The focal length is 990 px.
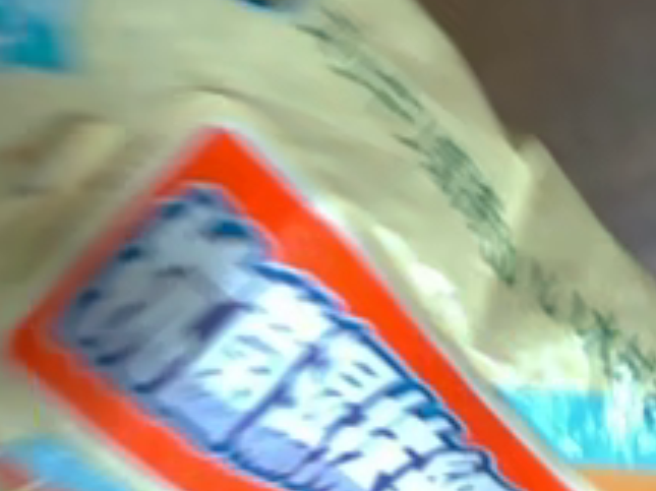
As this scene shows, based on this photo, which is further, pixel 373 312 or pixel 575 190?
pixel 575 190

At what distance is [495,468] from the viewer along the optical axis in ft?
0.48

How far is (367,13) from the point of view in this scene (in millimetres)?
140

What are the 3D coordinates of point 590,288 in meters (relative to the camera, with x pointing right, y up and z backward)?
(0.038, -0.006, -0.151)

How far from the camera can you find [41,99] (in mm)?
125

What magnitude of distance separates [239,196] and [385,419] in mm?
38

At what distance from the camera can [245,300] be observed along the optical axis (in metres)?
0.13

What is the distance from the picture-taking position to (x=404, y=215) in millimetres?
136

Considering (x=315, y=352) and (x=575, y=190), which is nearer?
(x=315, y=352)

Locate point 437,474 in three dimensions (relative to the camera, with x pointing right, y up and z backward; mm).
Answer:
(15, -33, -146)

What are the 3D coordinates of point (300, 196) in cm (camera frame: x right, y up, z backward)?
(-0.4, 0.7, -13.1)

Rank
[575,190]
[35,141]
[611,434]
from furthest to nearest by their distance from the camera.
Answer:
[575,190]
[611,434]
[35,141]

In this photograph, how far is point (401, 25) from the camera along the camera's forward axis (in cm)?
14.2

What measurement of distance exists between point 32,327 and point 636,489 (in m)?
0.09

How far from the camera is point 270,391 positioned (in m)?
0.14

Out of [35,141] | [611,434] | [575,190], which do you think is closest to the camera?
[35,141]

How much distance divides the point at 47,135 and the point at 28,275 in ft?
0.06

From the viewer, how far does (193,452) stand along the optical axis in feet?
0.45

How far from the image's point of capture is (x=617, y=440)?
5.97 inches

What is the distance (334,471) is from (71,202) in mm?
53

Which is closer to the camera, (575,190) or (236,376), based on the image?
(236,376)

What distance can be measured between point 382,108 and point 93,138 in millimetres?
40

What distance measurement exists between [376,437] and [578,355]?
3.1 centimetres
